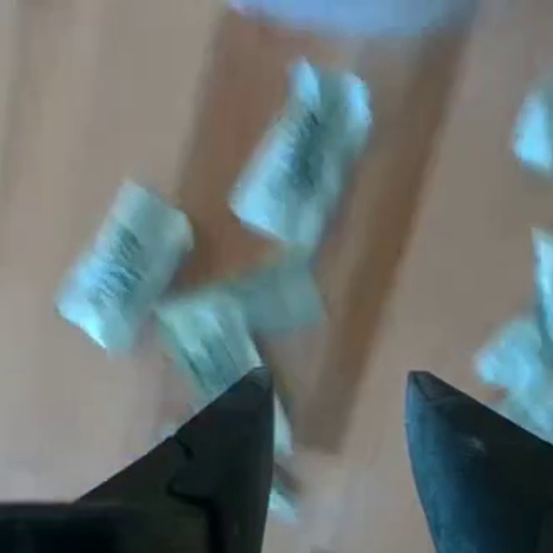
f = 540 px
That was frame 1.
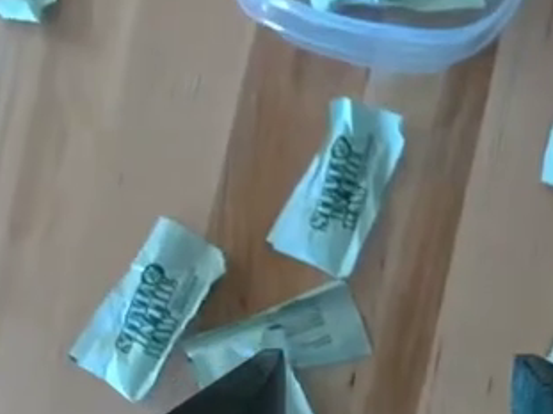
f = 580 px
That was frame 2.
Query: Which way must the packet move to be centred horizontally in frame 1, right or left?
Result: Right.
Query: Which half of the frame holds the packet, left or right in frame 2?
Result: Left.
